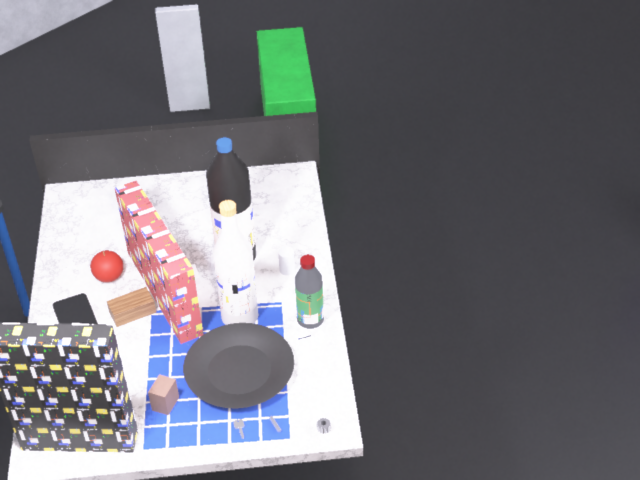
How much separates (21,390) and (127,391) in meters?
0.182

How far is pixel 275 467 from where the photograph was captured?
2928 millimetres

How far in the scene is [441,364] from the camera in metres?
3.183

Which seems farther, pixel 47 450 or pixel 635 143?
pixel 635 143

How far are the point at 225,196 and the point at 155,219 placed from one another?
147 mm

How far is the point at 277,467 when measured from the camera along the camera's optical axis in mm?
2928

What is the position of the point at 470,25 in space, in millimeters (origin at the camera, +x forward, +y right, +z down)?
(4566, 651, -928)

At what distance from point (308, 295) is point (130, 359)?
37.6cm

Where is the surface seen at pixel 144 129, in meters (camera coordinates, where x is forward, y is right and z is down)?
(2.429, -0.404, -0.254)

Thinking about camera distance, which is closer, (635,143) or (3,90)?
(635,143)

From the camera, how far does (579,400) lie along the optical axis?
3071 millimetres

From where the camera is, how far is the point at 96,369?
1.770 m

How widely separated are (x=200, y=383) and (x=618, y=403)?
4.975 feet

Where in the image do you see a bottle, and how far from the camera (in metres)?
(309, 294), 2.072 metres

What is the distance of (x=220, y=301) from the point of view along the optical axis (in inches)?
83.38

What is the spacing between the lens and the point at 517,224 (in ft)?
11.910

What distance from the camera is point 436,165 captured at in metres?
3.875

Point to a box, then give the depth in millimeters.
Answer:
[159, 261], 2024 millimeters

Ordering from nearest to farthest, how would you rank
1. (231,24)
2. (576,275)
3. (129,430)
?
(129,430) < (576,275) < (231,24)
